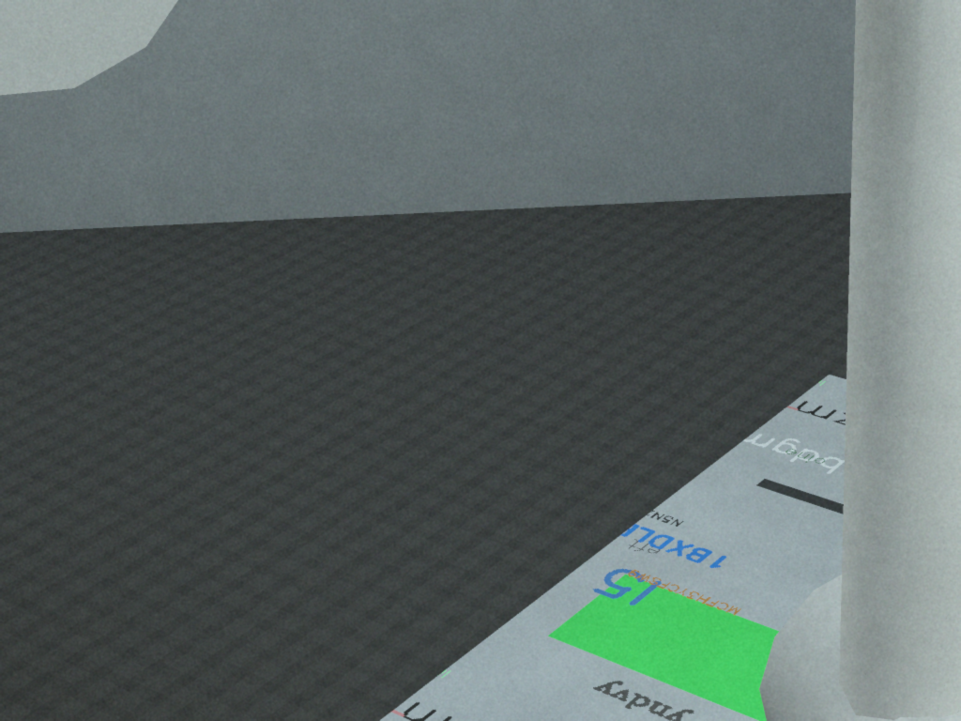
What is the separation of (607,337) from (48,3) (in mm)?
2521

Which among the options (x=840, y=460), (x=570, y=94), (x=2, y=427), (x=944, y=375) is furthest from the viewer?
(x=570, y=94)

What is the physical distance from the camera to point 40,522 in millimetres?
2568

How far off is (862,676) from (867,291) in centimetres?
11.3

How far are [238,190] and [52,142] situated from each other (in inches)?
11.62

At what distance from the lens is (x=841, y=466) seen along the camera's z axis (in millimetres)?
1079

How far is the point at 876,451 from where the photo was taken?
540 millimetres

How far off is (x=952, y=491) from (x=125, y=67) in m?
2.84

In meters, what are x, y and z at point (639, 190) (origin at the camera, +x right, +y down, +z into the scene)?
(0.252, -0.269, 3.383)

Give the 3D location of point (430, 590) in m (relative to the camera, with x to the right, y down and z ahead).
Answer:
(-0.057, 0.259, 2.410)

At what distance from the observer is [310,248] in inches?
128.84

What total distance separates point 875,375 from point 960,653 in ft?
0.26

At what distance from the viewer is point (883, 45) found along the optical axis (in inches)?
19.39

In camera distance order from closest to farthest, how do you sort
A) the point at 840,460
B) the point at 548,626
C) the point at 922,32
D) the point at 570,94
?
the point at 922,32, the point at 548,626, the point at 840,460, the point at 570,94

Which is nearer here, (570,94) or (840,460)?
(840,460)

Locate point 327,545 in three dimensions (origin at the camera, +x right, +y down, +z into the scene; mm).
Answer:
(-179, 217, 2501)

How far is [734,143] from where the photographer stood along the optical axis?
3.35m

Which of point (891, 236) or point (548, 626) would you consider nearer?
point (891, 236)

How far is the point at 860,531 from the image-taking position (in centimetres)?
55.6

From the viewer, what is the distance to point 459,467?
265.5 centimetres

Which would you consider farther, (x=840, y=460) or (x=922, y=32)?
(x=840, y=460)

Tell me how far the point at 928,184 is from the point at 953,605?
0.376ft

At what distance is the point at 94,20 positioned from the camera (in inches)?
18.33
